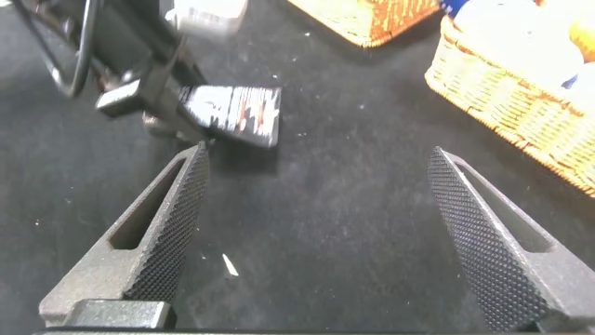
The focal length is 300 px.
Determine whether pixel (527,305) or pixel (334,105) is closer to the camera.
pixel (527,305)
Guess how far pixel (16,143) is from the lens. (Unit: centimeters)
35.3 centimetres
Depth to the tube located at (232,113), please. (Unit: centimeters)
28.9 centimetres
